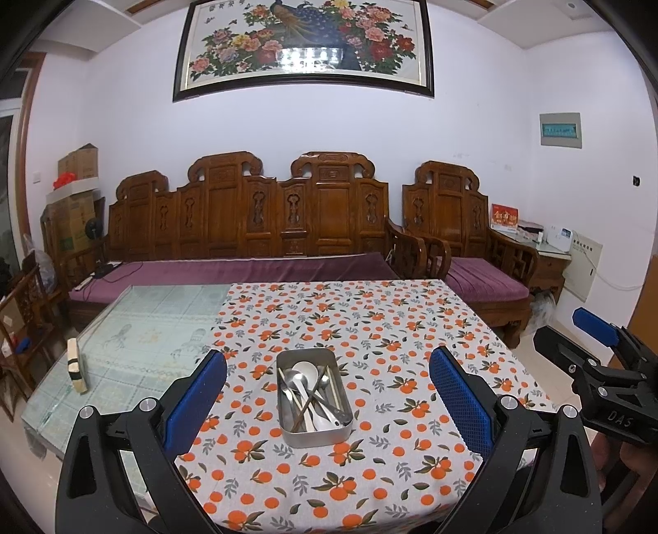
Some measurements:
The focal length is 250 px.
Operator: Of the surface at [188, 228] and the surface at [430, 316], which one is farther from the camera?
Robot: surface at [188, 228]
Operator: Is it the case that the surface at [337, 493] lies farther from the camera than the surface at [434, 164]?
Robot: No.
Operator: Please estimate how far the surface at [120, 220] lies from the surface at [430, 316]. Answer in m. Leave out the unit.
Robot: 2.10
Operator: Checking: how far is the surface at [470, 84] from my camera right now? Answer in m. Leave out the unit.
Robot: 1.24
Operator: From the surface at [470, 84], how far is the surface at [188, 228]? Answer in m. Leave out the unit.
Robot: 2.31
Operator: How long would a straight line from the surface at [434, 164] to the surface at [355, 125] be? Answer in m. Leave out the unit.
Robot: 0.59
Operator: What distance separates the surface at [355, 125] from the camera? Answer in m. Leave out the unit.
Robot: 1.39
